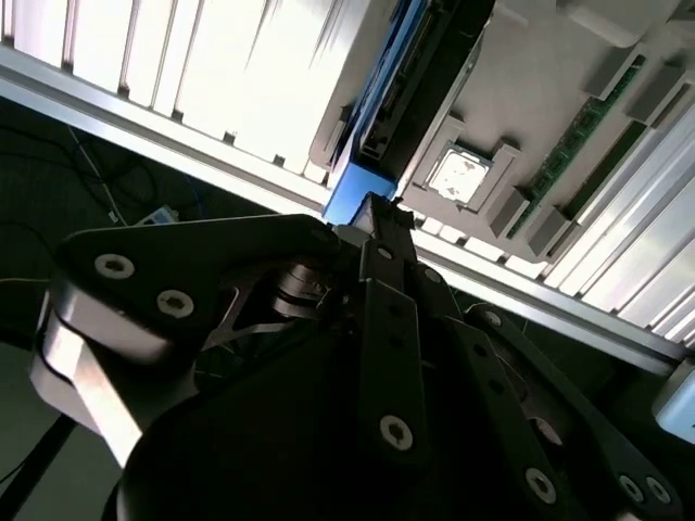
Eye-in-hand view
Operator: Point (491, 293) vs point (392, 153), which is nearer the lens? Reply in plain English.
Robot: Point (392, 153), it seems.
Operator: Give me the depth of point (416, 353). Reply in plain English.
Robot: Maybe 0.084m.
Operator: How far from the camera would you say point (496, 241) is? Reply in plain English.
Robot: Roughly 0.339m from the viewpoint.
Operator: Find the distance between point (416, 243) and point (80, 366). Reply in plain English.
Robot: Close to 0.300m.
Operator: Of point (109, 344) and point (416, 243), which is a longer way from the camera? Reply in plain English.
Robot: Point (416, 243) is the more distant one.
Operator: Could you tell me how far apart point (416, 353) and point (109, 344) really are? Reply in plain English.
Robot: About 0.055m apart.
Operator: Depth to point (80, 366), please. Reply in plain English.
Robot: It's 0.074m away.
